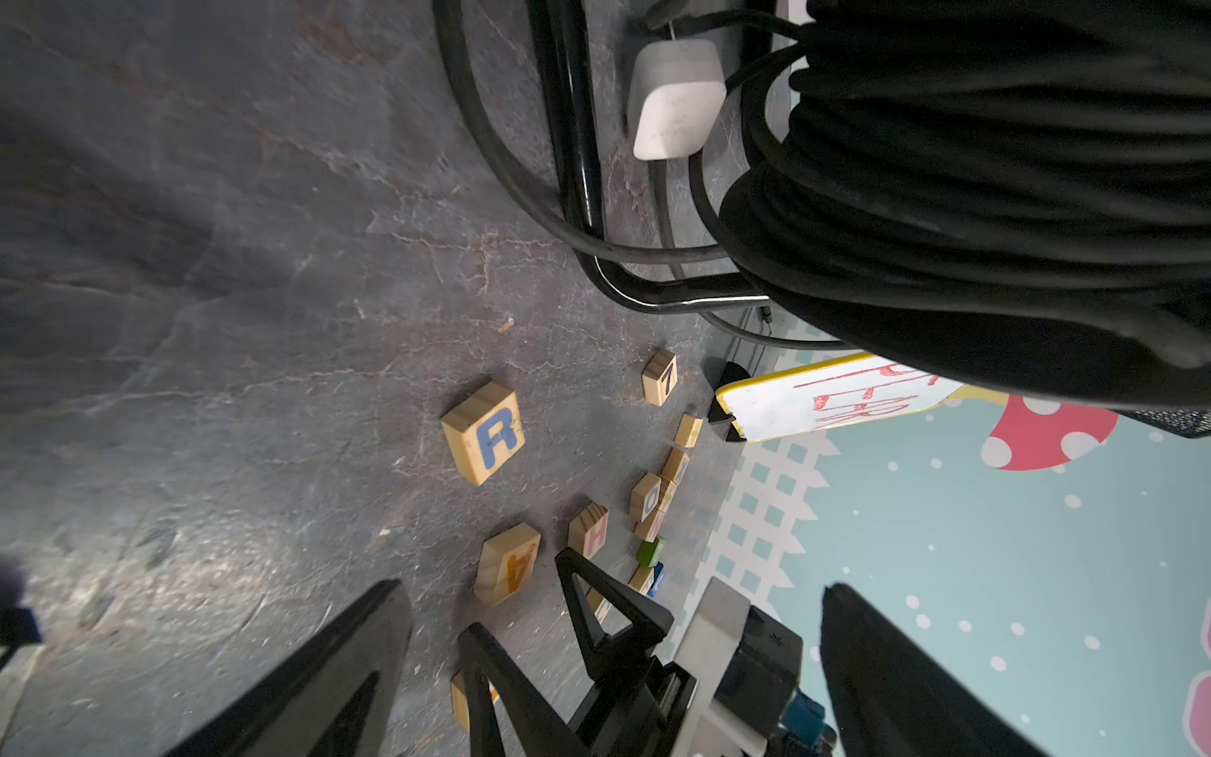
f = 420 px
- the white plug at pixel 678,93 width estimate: 41 millimeters
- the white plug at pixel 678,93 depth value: 175 millimeters
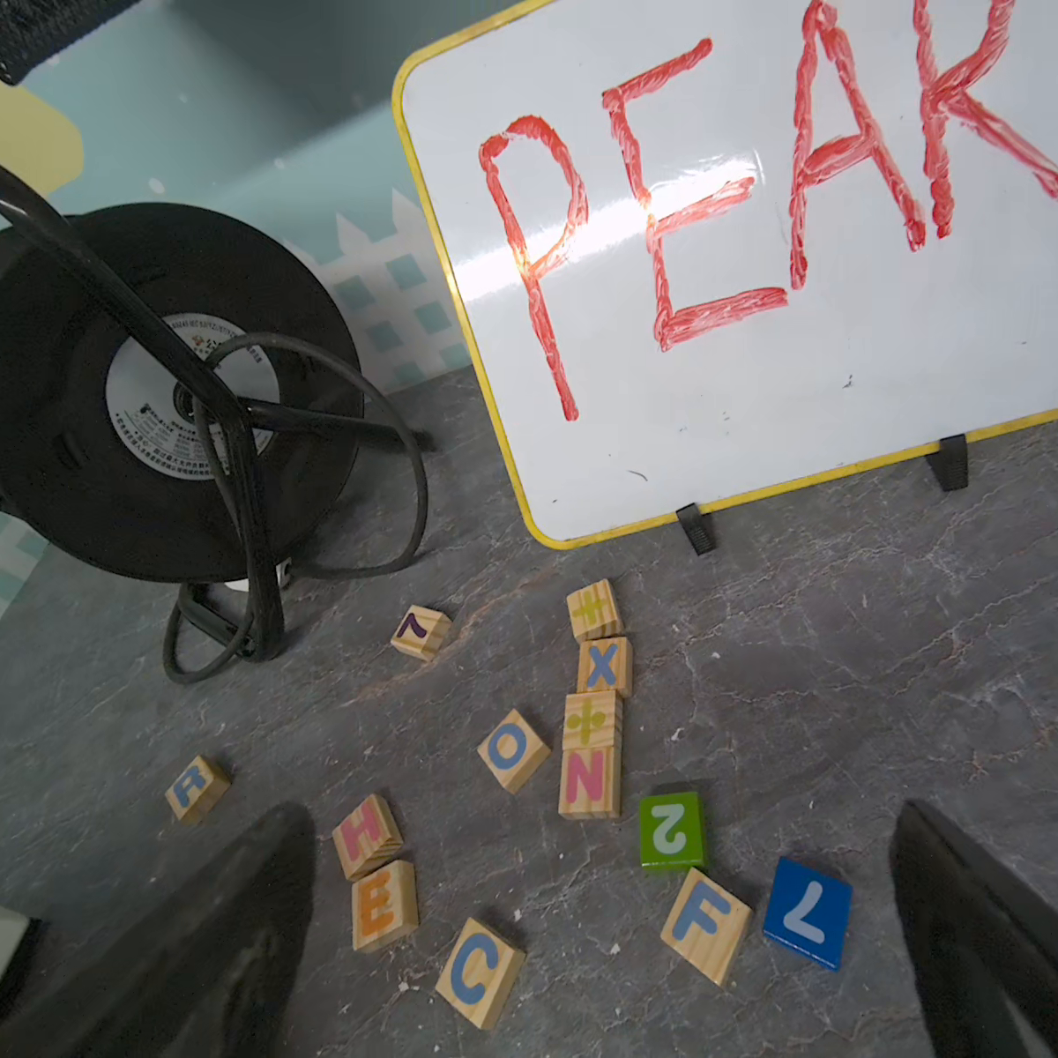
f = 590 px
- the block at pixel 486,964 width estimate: 33 millimeters
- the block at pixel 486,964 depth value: 276 millimeters
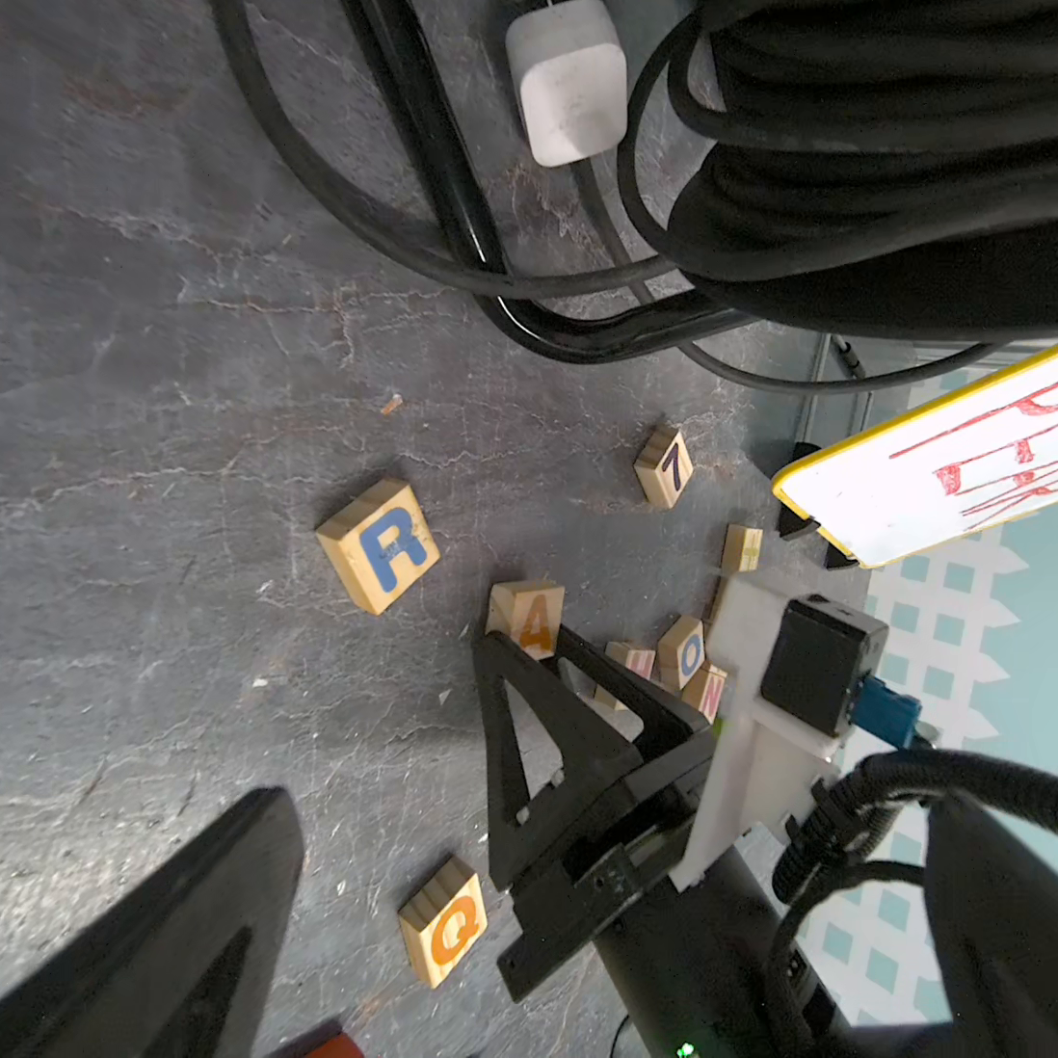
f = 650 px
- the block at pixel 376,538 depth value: 204 millimeters
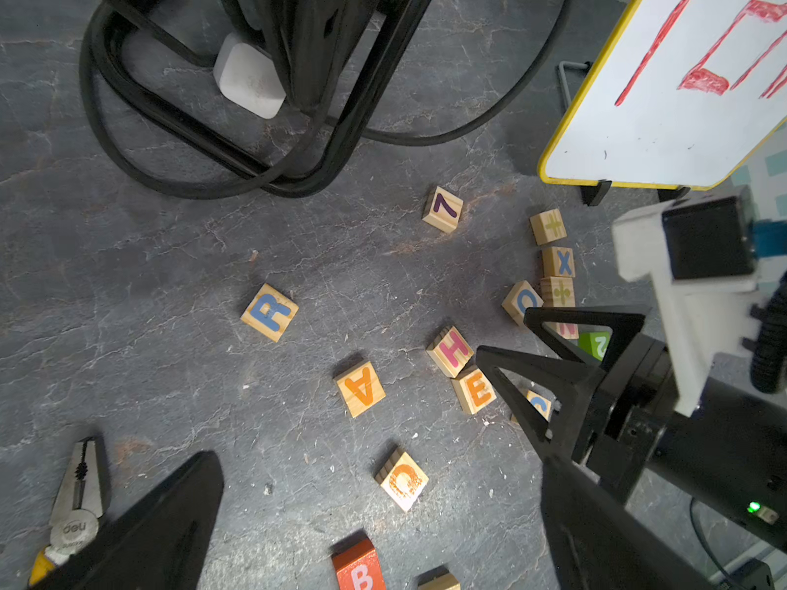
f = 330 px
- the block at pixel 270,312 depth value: 234 millimeters
